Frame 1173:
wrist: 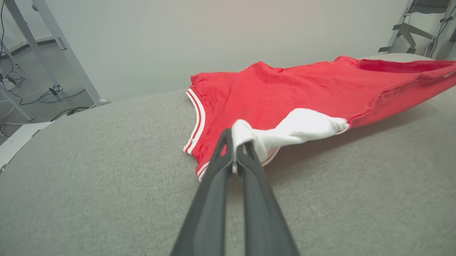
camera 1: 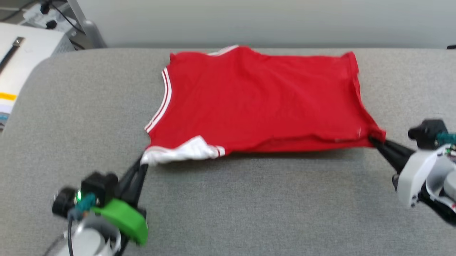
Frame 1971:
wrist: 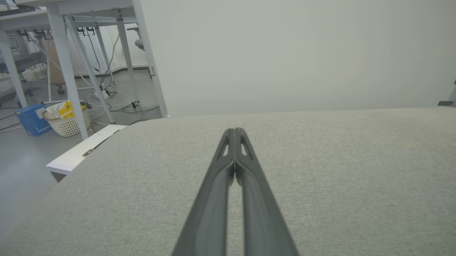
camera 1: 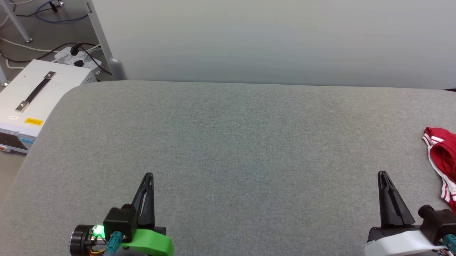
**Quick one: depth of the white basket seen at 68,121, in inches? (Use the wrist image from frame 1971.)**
46.7 in

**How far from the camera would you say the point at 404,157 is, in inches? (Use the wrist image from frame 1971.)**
11.2 in

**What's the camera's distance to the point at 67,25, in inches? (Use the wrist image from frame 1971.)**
40.6 in

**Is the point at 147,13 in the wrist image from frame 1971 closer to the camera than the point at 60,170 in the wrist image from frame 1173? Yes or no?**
No

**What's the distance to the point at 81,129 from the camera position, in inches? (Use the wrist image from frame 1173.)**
12.2 in

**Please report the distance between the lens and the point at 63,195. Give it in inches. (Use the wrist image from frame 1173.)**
8.2 in

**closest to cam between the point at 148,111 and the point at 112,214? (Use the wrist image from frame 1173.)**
The point at 112,214

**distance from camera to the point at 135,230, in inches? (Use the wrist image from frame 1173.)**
7.0 in

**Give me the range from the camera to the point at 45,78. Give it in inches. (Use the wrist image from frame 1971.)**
92.7 in

